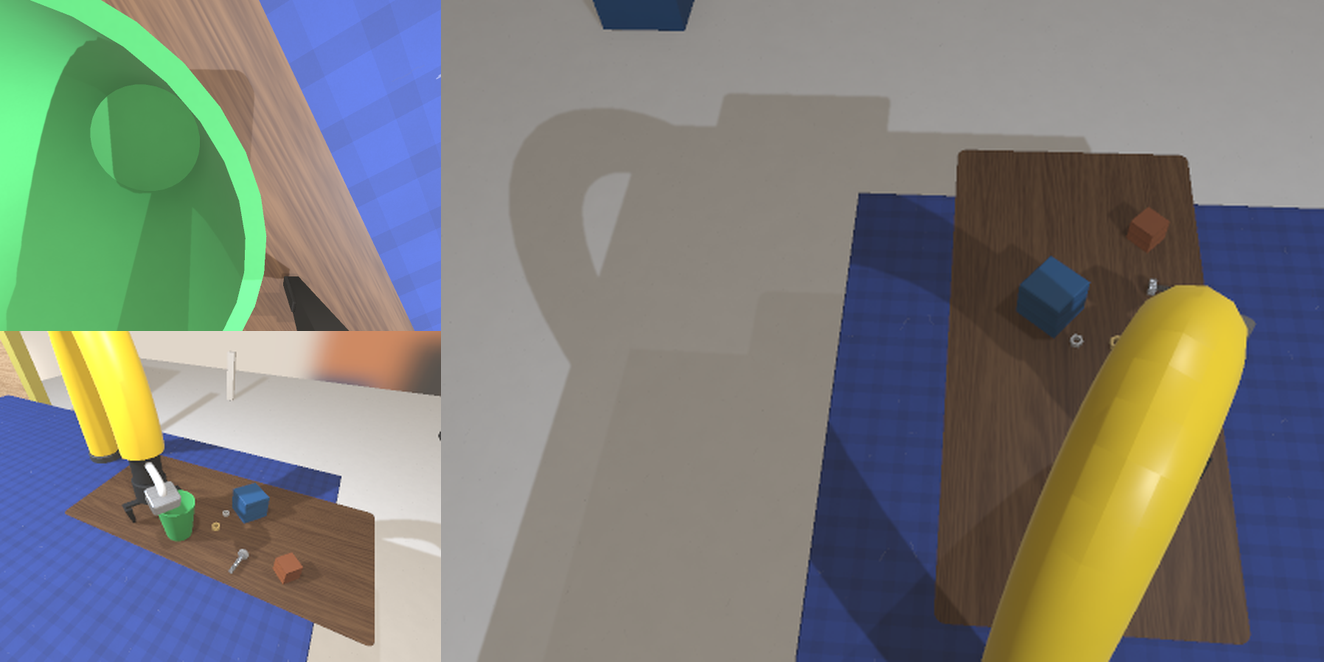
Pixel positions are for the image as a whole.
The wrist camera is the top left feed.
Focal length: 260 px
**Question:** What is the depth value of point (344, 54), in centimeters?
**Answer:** 10.4 cm.

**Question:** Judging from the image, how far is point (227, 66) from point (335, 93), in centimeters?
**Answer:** 4.6 cm.

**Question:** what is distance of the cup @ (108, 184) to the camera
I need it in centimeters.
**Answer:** 11.0 cm.

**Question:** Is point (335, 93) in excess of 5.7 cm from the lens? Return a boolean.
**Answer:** True

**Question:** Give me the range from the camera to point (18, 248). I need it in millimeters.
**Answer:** 69 mm.

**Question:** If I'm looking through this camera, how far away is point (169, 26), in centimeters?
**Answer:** 10.0 cm.

